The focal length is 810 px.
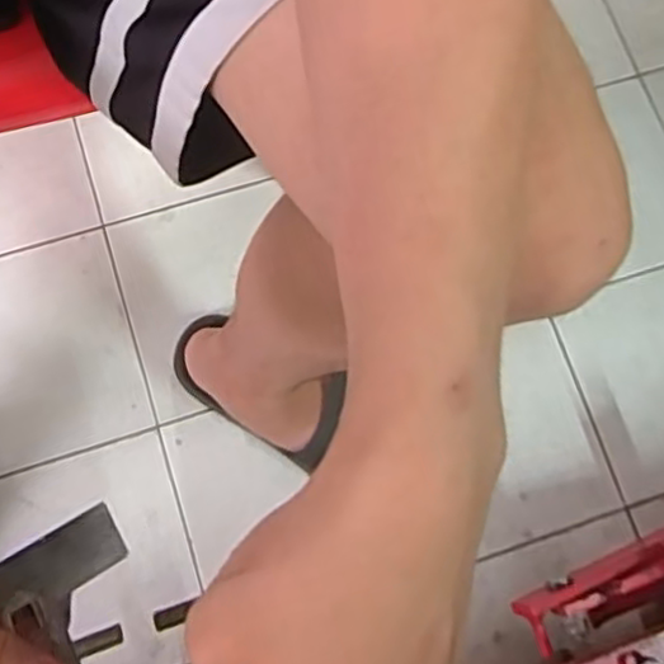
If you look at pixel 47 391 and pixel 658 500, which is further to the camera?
pixel 658 500

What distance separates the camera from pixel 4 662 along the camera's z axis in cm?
22.9

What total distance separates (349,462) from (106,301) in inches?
23.07

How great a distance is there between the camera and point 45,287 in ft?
2.493

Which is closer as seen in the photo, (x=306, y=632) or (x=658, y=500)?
(x=306, y=632)

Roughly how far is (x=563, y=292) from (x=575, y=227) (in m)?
0.026

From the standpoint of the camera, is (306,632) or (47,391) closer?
(306,632)

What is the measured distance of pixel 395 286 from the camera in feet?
0.749

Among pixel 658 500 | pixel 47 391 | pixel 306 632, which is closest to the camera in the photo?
pixel 306 632

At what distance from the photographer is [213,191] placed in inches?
31.50

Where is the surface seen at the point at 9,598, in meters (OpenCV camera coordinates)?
(-0.098, 0.078, 0.249)

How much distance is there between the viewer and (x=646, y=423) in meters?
0.840

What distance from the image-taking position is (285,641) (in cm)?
23.0

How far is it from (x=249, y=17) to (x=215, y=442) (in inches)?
20.77

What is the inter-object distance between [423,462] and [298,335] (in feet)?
0.771

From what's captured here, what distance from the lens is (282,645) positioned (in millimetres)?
231

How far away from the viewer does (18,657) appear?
23.2cm

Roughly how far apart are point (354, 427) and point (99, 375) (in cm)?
57.5

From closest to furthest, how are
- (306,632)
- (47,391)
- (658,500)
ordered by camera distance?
(306,632) → (47,391) → (658,500)

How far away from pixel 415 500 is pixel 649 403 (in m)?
0.679

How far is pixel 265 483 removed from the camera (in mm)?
766

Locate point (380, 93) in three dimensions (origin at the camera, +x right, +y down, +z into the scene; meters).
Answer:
(0.013, -0.070, 0.230)

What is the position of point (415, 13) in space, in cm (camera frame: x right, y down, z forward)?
(2.3, -9.2, 22.6)
